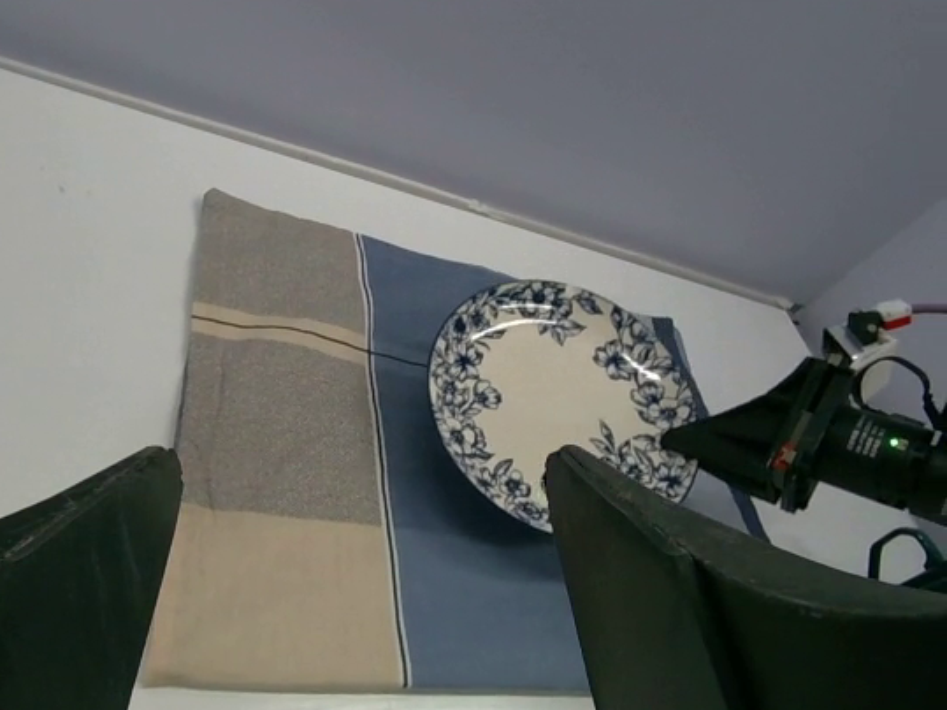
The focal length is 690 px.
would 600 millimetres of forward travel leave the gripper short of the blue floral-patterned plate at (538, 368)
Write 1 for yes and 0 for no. 0
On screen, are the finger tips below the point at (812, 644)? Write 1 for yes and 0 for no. 0.
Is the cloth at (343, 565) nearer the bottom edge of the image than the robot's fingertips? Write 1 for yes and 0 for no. 1.
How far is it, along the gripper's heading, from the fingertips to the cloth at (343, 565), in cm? I'd say 10.3 centimetres.
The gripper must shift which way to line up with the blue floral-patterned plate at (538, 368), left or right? Right, that's it.
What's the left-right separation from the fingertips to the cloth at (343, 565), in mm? It comes to 23 millimetres to the left.
